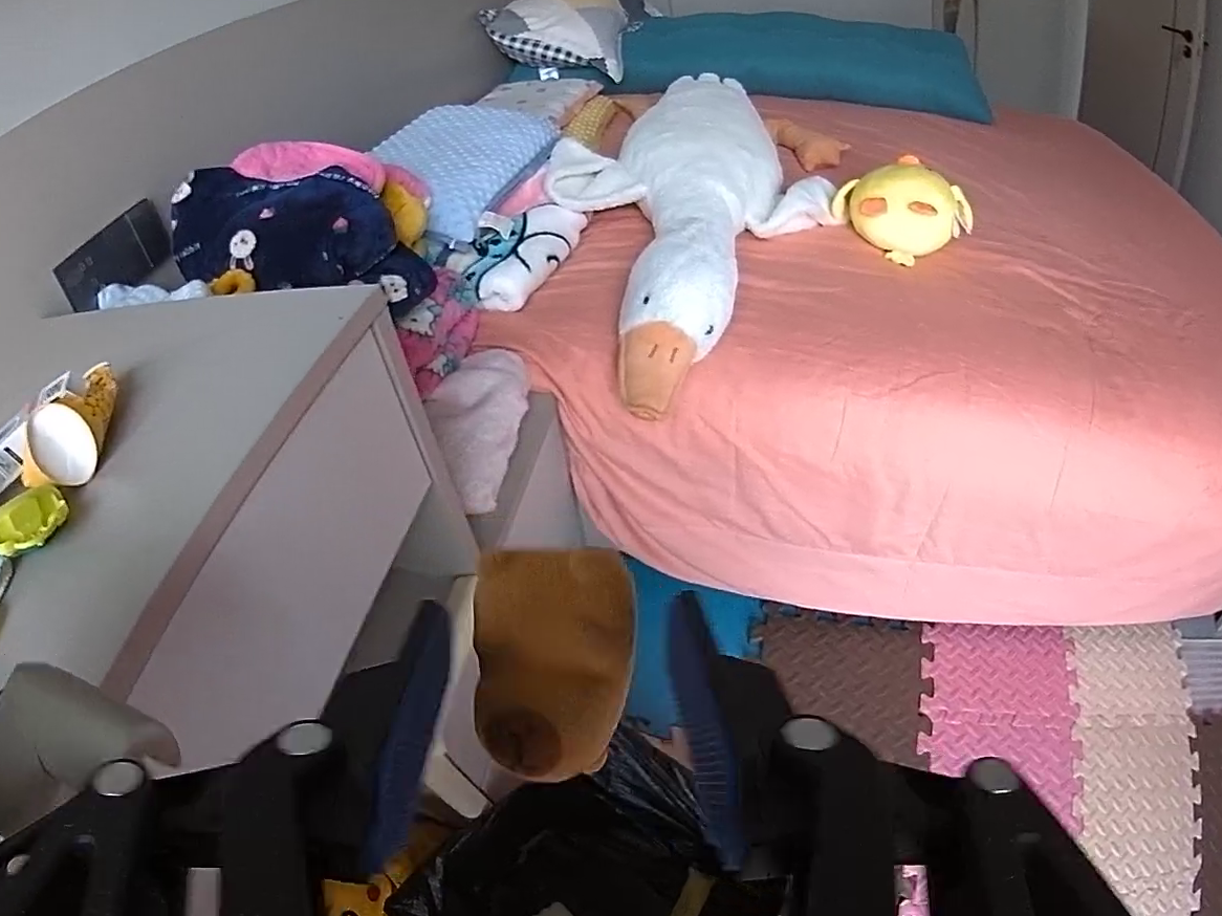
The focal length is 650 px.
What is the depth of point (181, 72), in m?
0.66
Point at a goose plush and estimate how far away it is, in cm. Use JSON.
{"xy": [701, 158], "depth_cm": 88.6}
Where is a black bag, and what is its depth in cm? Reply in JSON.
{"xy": [625, 901], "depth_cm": 68.2}
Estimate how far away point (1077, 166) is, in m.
1.10
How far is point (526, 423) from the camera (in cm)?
77.7
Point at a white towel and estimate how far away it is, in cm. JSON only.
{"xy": [480, 405], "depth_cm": 72.7}
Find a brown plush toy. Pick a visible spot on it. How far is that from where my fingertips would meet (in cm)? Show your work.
Where the fingertips would meet: pixel (564, 631), depth ≈ 12.9 cm
Brown plush toy: pixel (555, 612), depth ≈ 12.0 cm
Ahead = object depth - fingertip depth = 12.0 - 12.9 = -0.9 cm
Right of the fingertips ≈ -0.2 cm
Down from the fingertips ≈ -0.6 cm
Total distance = sqrt(ahead^2 + right^2 + down^2) = sqrt((-0.9)^2 + (-0.2)^2 + (-0.6)^2) = 1.1 cm
